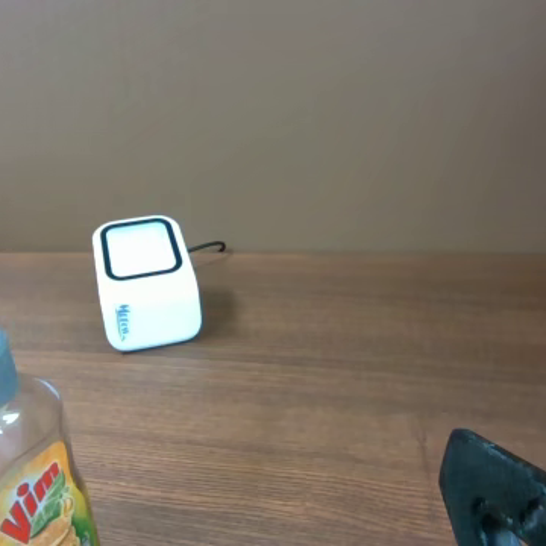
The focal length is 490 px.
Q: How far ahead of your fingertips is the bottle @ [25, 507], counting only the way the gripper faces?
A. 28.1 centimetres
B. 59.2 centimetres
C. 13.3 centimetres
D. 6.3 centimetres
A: D. 6.3 centimetres
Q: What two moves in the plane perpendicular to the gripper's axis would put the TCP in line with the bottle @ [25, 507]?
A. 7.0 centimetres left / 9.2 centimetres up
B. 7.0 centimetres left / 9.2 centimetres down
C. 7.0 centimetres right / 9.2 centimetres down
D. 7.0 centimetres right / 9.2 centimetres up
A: B. 7.0 centimetres left / 9.2 centimetres down
